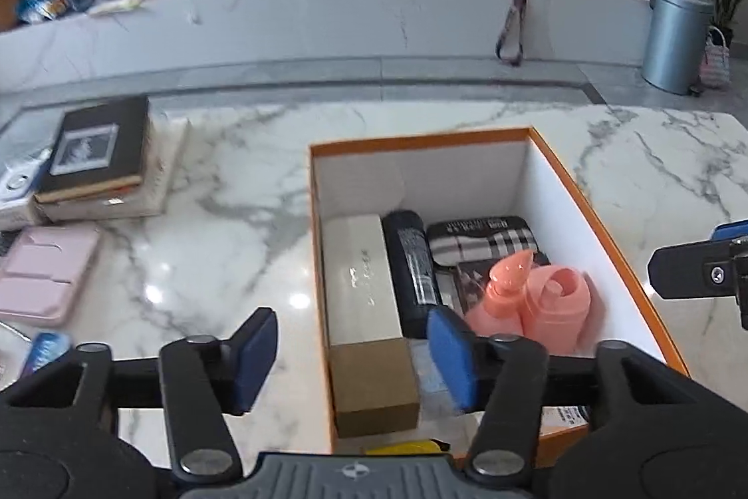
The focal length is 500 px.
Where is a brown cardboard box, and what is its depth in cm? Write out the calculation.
Position in the image: (372, 375)
Edge pixels: (333, 392), (417, 383)
Apparent span = sqrt((417 - 333)**2 + (392 - 383)**2) = 84 px
Real span ~ 5.8 cm
Depth = focal length * real span / apparent span = 500 * 5.8 / 84 = 34.5 cm
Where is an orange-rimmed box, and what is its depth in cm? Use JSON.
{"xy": [483, 173], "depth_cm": 47.8}
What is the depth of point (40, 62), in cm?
195.1
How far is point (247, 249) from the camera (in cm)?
50.8
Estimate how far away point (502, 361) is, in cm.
10.0
